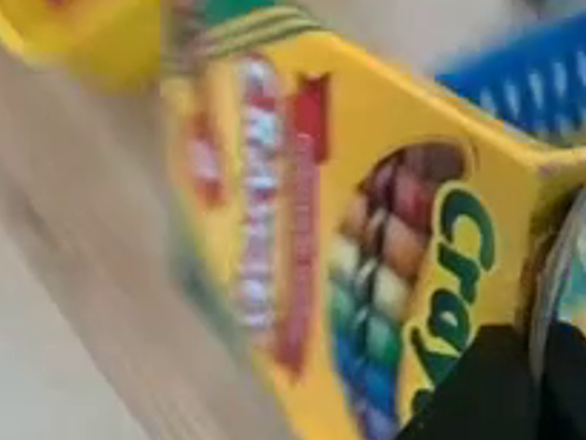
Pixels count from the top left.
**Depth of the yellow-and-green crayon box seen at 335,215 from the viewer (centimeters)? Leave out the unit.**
13.5

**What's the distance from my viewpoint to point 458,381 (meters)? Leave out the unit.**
0.086

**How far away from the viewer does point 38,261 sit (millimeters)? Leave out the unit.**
307

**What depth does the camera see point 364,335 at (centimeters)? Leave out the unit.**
13.3

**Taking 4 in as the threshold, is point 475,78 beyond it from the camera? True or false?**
True

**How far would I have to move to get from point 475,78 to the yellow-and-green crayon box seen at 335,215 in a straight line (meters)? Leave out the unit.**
0.113

